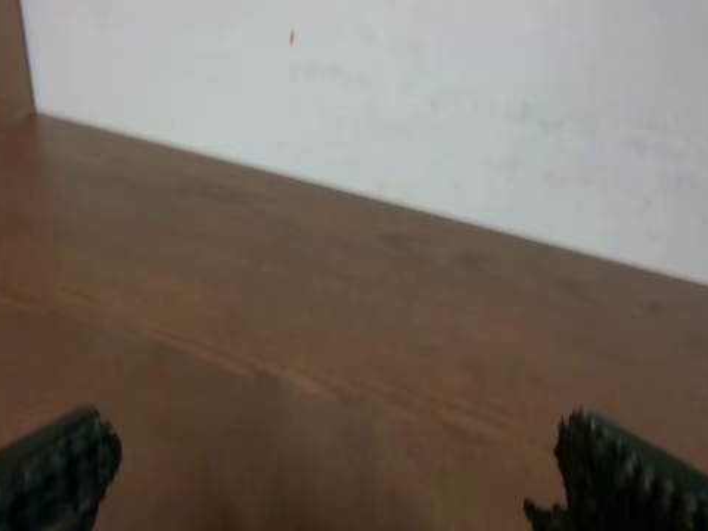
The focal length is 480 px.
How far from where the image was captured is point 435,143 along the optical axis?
577 mm

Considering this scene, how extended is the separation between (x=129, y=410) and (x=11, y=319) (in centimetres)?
12.0

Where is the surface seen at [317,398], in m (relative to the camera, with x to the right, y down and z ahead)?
(-0.024, 0.088, 0.317)

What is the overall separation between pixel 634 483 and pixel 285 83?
57.1 centimetres

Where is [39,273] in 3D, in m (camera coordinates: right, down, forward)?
(-0.246, 0.006, 0.363)

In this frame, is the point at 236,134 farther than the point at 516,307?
Yes

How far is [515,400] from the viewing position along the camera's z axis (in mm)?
353

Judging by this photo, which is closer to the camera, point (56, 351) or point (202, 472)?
point (202, 472)

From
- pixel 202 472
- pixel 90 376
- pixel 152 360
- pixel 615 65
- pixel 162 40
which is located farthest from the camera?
pixel 162 40

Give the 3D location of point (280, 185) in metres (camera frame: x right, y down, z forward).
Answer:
(-0.091, -0.100, 0.596)

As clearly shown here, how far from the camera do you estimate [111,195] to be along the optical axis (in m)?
0.49

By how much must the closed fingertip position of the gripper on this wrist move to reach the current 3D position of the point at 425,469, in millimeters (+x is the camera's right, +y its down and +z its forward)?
(46, 89, 193)

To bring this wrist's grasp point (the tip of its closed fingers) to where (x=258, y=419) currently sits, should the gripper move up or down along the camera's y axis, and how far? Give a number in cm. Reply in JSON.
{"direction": "down", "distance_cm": 6.1}

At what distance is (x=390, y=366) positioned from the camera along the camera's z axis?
1.175ft

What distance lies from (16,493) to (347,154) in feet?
1.85

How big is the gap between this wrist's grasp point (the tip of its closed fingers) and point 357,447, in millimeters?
211

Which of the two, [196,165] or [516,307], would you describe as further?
[196,165]

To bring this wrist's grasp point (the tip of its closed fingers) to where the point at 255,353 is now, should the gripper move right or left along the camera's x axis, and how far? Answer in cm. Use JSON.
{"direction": "left", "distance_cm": 6.6}

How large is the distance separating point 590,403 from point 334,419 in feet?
0.66

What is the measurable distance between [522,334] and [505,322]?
19 mm

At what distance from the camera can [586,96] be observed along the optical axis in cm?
52.7

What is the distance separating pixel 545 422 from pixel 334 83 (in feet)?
1.39

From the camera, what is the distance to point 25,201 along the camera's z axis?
44.7cm

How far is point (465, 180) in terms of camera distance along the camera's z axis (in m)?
0.59

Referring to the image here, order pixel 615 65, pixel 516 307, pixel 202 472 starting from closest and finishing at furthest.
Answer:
pixel 202 472 → pixel 516 307 → pixel 615 65

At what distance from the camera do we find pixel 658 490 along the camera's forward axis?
2.76 inches

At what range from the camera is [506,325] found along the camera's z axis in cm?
43.5
